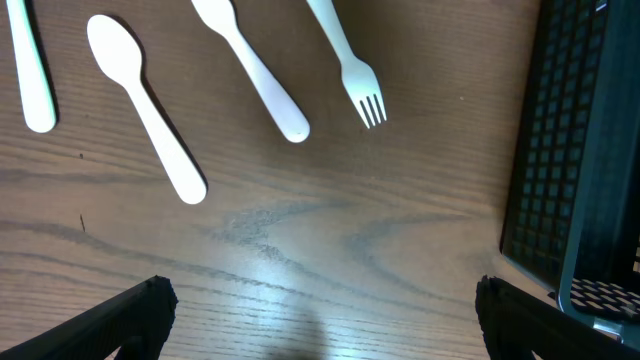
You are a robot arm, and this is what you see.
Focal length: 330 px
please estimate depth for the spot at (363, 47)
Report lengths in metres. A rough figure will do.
0.27 m.
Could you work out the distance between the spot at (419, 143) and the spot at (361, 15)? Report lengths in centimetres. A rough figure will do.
12 cm.
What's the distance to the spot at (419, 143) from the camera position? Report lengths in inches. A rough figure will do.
11 in.
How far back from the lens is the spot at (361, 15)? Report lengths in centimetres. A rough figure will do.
27 cm.
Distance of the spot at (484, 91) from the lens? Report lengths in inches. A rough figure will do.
11 in.
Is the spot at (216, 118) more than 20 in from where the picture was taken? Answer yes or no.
No.
